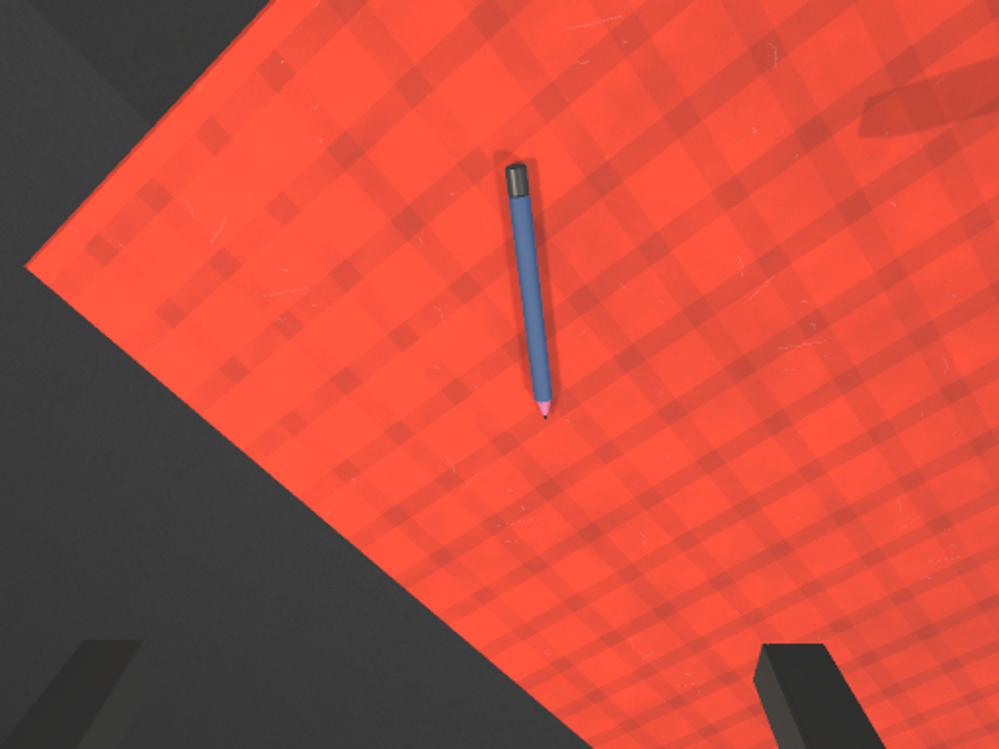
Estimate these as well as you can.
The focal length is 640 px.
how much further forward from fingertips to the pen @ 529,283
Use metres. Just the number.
0.212
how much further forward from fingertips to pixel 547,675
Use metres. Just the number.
0.220
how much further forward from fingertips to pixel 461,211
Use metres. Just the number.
0.222
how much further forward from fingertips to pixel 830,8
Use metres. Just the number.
0.223
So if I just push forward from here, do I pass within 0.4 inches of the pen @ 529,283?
no
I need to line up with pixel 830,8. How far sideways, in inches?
5.4 right
